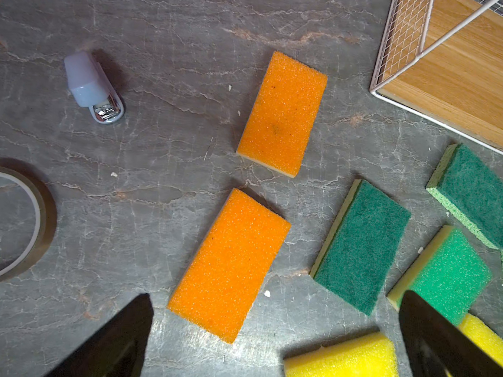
Jaw opening for the orange sponge at [220, 285]?
0.067 m

Jaw opening for the green sponge at [356, 257]?
0.075 m

What's the biggest dimension of the green sponge at [356, 257]?
0.114 m

From the orange sponge at [220, 285], how far is the green sponge at [356, 257]?
0.141 m

Estimate the camera's range to the green sponge at [356, 257].
0.265 m

